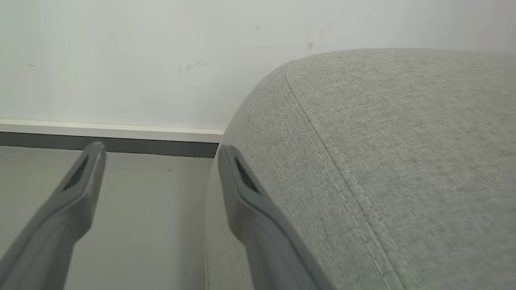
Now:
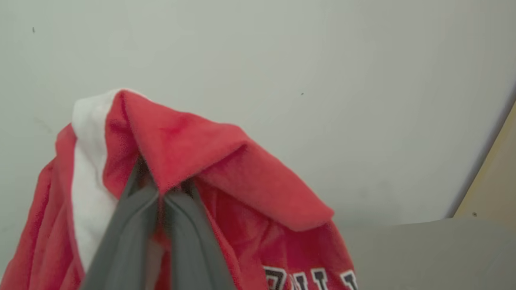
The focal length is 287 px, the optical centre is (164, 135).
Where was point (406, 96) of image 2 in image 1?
out of view
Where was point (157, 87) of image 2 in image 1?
out of view
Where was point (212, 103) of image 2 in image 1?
out of view
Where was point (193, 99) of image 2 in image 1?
out of view
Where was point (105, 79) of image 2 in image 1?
out of view
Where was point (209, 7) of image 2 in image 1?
out of view
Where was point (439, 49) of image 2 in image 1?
out of view
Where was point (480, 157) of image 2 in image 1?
out of view
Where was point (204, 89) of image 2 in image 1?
out of view
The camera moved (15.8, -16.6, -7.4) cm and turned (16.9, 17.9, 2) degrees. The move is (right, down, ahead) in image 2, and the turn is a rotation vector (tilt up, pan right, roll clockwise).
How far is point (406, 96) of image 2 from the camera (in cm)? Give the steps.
Match in image 1: out of view, so can't triangulate
Depth ≈ 65.2 cm
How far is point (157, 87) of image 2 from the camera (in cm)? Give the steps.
Match in image 1: out of view, so can't triangulate
Depth ≈ 52.9 cm
